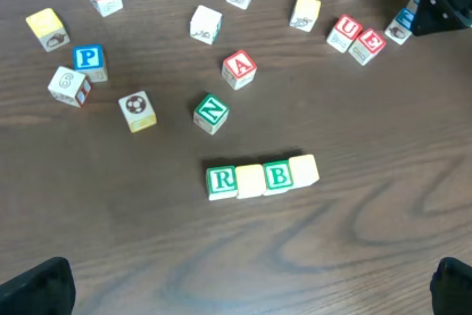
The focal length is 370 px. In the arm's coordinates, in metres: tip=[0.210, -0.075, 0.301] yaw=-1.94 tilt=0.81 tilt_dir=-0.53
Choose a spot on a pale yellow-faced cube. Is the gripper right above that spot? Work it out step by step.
Pale yellow-faced cube: pixel (250, 173)
Spot straight below the gripper: (197, 279)
Error right in the picture: about 0.049 m
Error up in the picture: about 0.108 m
Picture right, in the arm's axes = (cos(yaw), sin(yaw)) = (cos(-1.94), sin(-1.94)) = (-0.361, -0.933)
Picture up, in the arm's axes = (-sin(yaw), cos(yaw)) = (0.933, -0.361)
Move = error right * picture right + error up * picture up = 0.049 * (-0.361, -0.933) + 0.108 * (0.933, -0.361) = (0.083, -0.085) m
Target = tip + move = (0.210, -0.075) + (0.083, -0.085) = (0.293, -0.160) m
Distance to move = sqrt(0.083^2 + (-0.085)^2) = 0.119 m
Lined up (within 0.02 m)? 0.119 >= 0.02, so no
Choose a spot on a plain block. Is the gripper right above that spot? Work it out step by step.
Plain block: pixel (137, 108)
Spot straight below the gripper: (197, 279)
Error right in the picture: about -0.077 m
Error up in the picture: about 0.173 m
Picture right, in the arm's axes = (cos(yaw), sin(yaw)) = (cos(-1.94), sin(-1.94)) = (-0.361, -0.933)
Picture up, in the arm's axes = (-sin(yaw), cos(yaw)) = (0.933, -0.361)
Move = error right * picture right + error up * picture up = -0.077 * (-0.361, -0.933) + 0.173 * (0.933, -0.361) = (0.189, 0.009) m
Target = tip + move = (0.210, -0.075) + (0.189, 0.009) = (0.399, -0.066) m
Distance to move = sqrt(0.189^2 + 0.009^2) = 0.189 m
Lined up (within 0.02 m)? 0.189 >= 0.02, so no
